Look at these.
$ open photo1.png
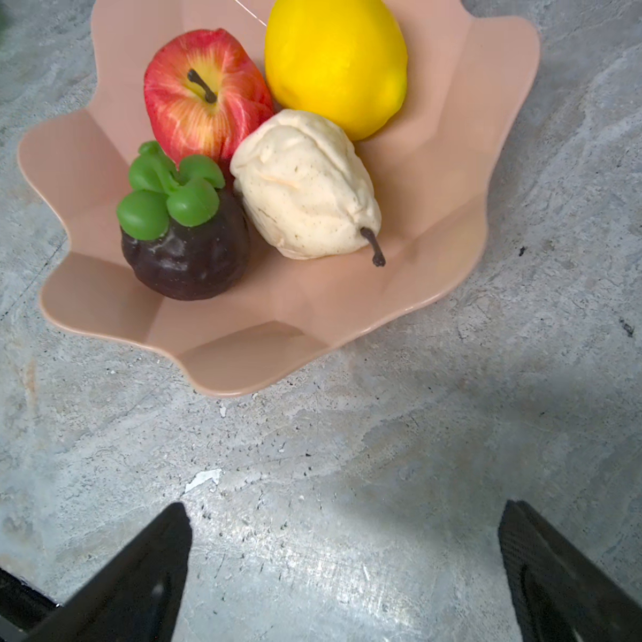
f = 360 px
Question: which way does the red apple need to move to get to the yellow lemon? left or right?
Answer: right

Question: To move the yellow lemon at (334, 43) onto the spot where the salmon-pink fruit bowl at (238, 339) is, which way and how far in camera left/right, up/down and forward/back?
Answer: left: 4.4 centimetres, then down: 12.5 centimetres, then forward: 0.3 centimetres

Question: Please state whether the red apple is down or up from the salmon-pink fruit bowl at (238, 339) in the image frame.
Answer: up

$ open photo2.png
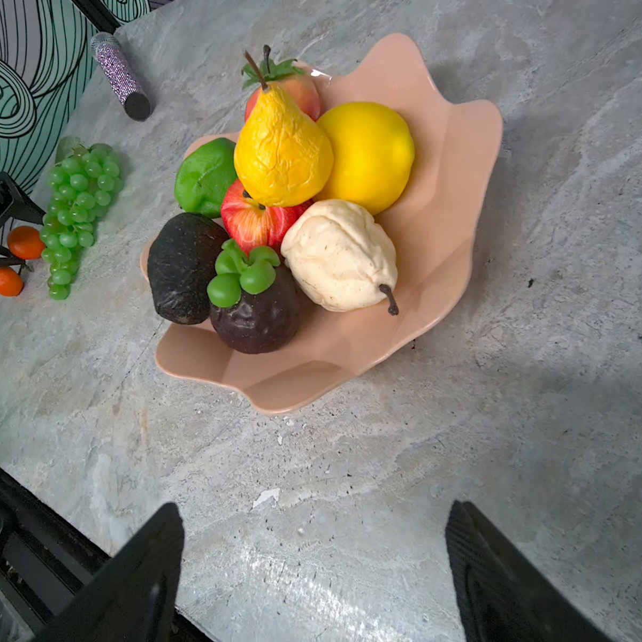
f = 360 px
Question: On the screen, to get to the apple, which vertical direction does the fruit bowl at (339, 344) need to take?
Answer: up

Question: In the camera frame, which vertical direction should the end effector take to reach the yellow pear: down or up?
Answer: up

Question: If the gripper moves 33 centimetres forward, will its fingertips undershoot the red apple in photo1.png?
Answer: no

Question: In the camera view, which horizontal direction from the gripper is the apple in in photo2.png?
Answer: left

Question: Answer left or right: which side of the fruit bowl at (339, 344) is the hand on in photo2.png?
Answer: left

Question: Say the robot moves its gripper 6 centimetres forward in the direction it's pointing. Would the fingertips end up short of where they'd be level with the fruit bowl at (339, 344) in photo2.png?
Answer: yes

